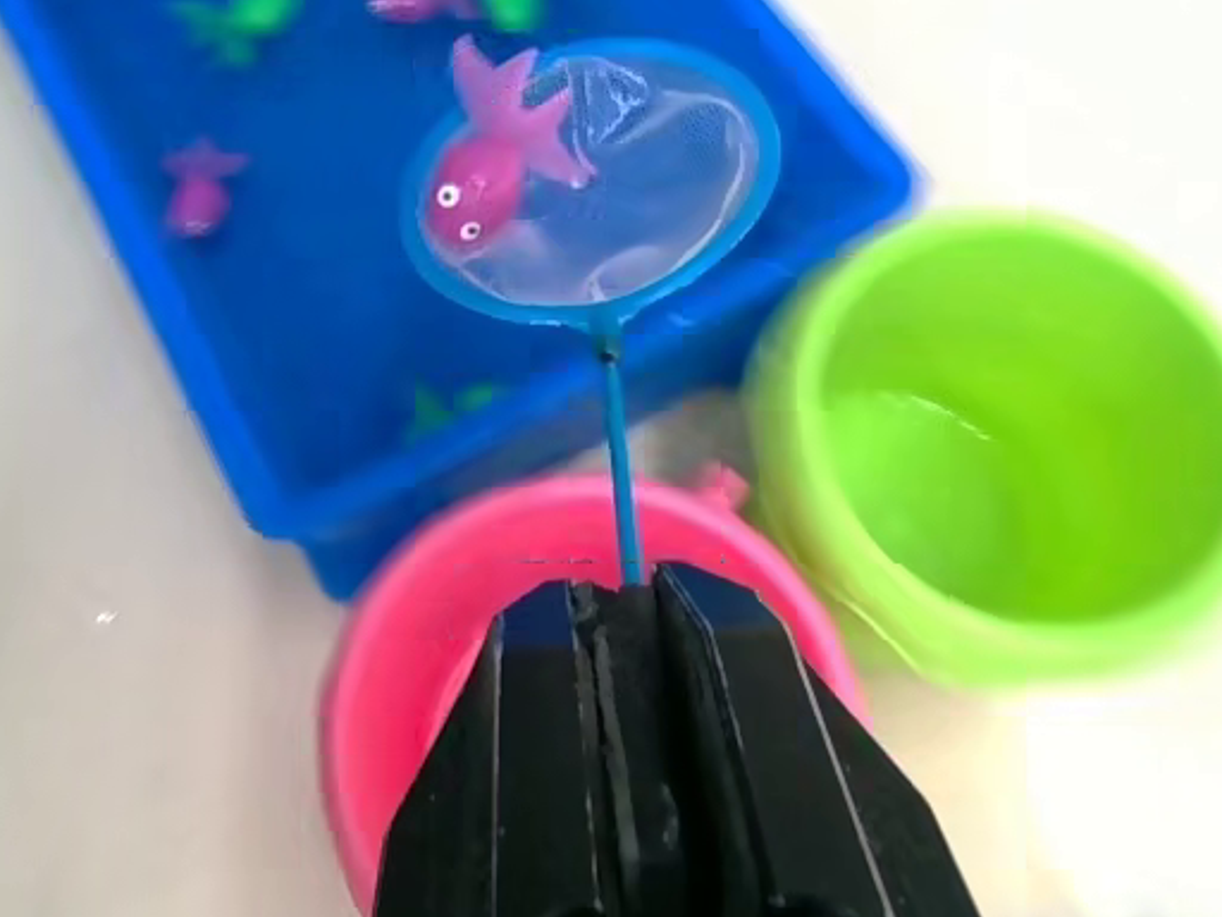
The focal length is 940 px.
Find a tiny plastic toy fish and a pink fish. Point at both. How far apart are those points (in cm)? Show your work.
Tiny plastic toy fish: at (258, 13), depth: about 32.2 cm
Pink fish: at (511, 142), depth: about 18.8 cm
Gap in the image plane: about 13.9 cm
Depth gap = 32.2 - 18.8 = 13.4 cm
Straight-line distance = sqrt(gap in the image plane^2 + depth gap^2) = sqrt(13.9^2 + 13.4^2) = 19.3 cm
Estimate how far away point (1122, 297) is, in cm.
22.5
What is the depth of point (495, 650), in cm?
7.3
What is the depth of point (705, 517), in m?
0.202
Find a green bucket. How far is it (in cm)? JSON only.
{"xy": [1010, 435], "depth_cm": 26.7}
